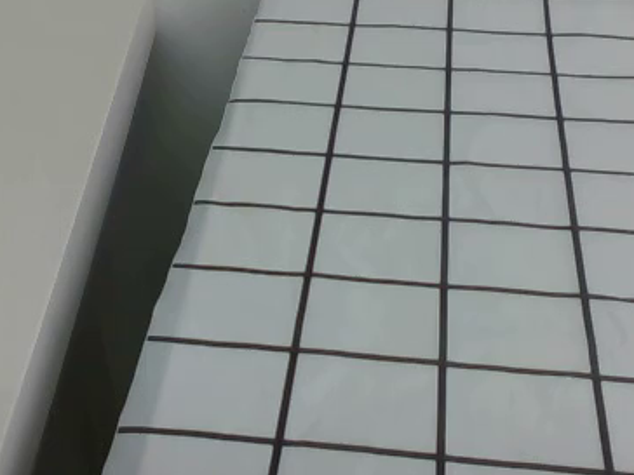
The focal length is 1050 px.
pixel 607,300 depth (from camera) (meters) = 0.37
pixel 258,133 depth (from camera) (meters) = 0.46
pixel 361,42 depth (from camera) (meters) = 0.53
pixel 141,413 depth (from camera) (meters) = 0.32
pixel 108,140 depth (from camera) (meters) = 0.47
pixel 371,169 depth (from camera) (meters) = 0.44
